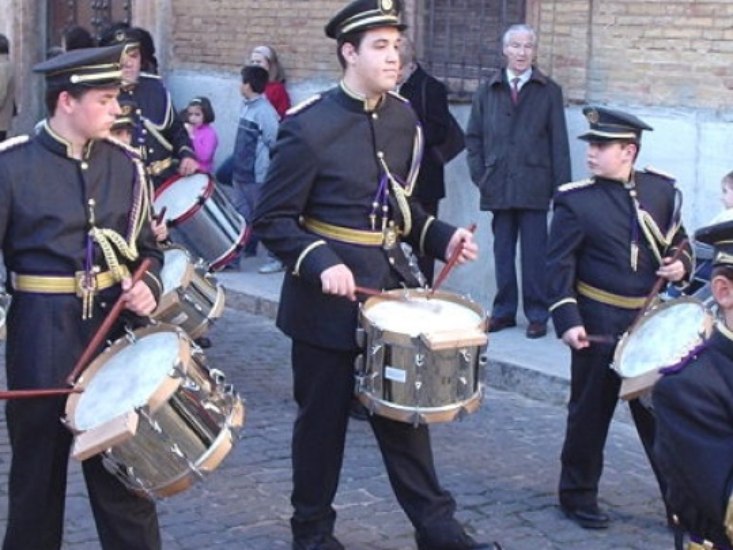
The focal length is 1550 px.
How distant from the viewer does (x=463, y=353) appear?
5538 millimetres

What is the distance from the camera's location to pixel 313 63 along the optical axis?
513 inches

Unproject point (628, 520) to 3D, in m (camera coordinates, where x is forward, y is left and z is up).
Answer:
(6.52, -1.11, -1.03)

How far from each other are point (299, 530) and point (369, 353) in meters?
0.82

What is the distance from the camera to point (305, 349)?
19.3 feet

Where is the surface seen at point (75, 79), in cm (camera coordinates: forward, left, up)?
(503, 94, 63)

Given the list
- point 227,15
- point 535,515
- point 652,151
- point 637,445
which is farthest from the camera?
point 227,15

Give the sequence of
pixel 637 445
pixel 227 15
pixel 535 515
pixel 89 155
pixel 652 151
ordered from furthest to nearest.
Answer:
pixel 227 15 → pixel 652 151 → pixel 637 445 → pixel 535 515 → pixel 89 155

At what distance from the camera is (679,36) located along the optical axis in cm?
972

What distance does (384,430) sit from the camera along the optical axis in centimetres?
575

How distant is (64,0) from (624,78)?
29.7 feet

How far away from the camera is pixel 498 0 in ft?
36.5

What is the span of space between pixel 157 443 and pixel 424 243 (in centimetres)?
173

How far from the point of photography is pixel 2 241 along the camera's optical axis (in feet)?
16.5

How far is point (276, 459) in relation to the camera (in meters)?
7.45

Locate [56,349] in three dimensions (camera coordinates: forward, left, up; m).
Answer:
(5.04, 1.00, -0.24)

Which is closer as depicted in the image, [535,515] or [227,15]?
[535,515]

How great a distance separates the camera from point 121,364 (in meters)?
4.83

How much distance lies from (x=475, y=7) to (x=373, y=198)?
5726mm

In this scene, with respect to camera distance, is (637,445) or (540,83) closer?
(637,445)

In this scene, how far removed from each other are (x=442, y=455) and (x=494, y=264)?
11.0 feet

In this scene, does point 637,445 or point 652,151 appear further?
point 652,151

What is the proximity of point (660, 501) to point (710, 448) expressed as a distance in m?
3.62
